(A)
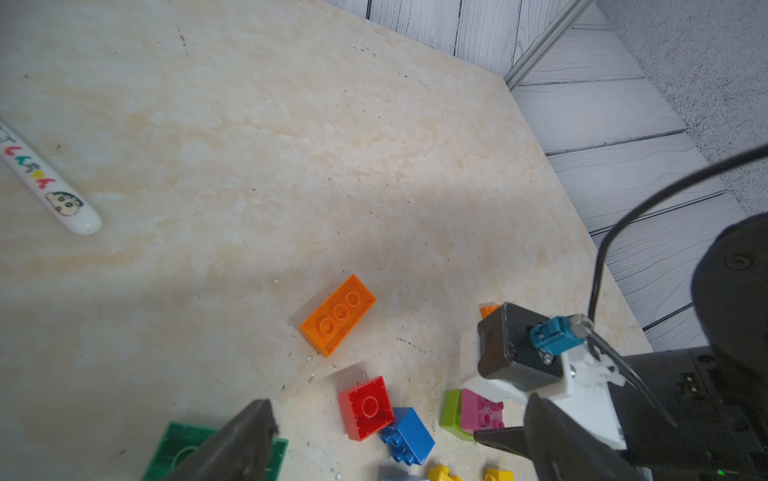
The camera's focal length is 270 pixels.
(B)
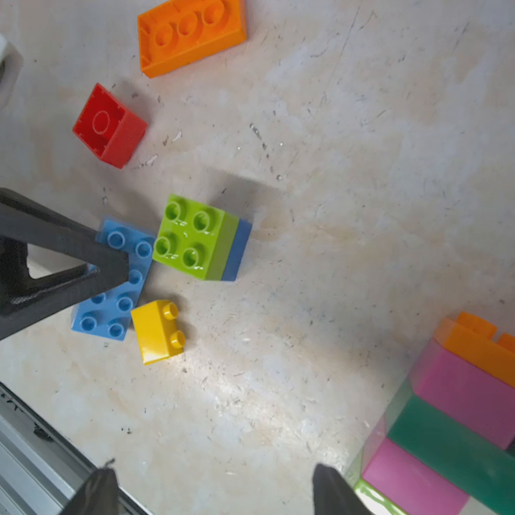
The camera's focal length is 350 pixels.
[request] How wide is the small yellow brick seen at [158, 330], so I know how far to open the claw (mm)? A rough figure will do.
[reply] ~24 mm
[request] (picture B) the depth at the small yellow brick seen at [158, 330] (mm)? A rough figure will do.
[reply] ~198 mm
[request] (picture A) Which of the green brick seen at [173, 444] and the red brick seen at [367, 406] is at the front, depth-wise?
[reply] the green brick
